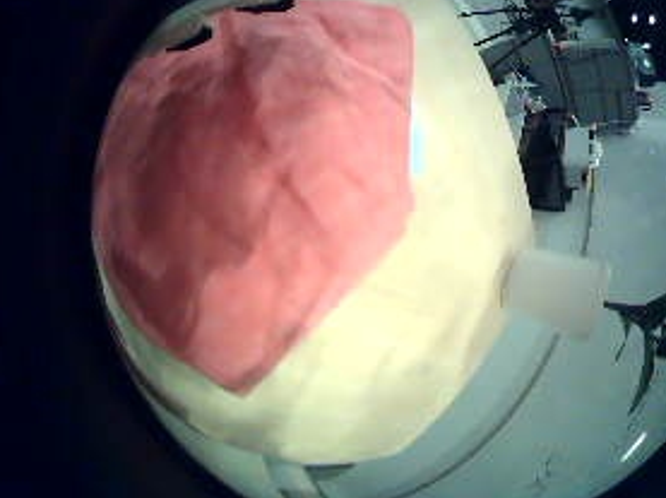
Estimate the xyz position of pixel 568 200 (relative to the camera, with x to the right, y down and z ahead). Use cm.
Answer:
(130.6, -22.1, 39.3)

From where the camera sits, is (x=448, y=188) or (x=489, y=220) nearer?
(x=448, y=188)

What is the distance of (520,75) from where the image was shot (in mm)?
442

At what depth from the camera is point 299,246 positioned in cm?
10.2

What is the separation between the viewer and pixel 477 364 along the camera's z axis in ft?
1.08

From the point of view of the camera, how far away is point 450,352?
258 millimetres

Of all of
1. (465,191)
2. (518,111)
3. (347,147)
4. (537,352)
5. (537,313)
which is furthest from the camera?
(518,111)

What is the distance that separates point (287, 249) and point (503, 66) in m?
2.01

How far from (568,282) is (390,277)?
340 mm

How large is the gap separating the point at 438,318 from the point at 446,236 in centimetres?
12.1

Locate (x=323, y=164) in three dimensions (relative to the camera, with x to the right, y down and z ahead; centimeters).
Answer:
(-0.7, -4.2, 9.0)

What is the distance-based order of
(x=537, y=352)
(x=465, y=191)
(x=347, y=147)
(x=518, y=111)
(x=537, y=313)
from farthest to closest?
1. (x=518, y=111)
2. (x=537, y=352)
3. (x=537, y=313)
4. (x=465, y=191)
5. (x=347, y=147)

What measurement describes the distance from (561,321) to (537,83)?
193.5 centimetres

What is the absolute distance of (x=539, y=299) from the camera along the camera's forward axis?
18.5 cm

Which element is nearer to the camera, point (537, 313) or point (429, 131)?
point (429, 131)

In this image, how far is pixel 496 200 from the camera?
191 millimetres

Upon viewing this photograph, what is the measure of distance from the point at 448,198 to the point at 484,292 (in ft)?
0.69

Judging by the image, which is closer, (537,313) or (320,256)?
(320,256)

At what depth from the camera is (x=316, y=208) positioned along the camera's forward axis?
97mm

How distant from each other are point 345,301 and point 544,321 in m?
0.38

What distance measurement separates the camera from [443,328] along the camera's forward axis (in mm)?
229

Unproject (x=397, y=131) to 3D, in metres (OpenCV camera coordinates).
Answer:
(0.034, -0.072, 0.091)

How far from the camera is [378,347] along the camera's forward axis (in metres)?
0.20
